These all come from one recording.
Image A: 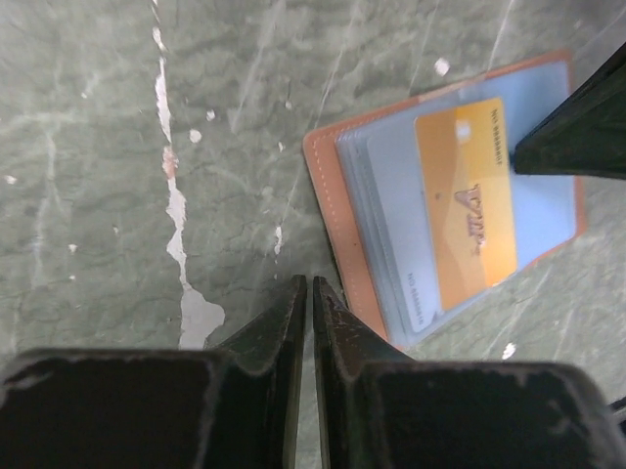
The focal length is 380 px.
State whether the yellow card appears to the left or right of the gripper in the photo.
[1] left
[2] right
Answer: [2]
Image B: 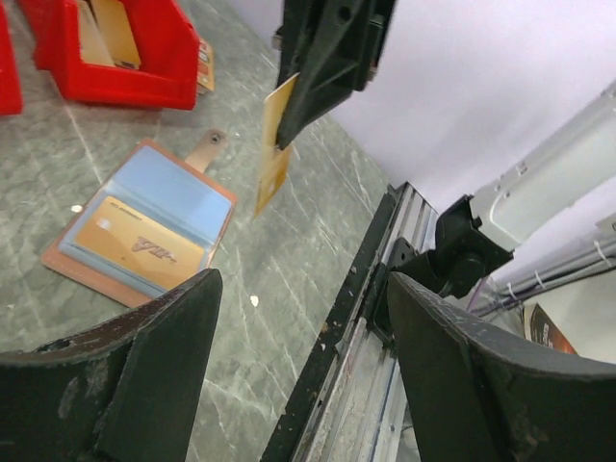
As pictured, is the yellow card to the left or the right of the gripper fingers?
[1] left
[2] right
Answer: [1]
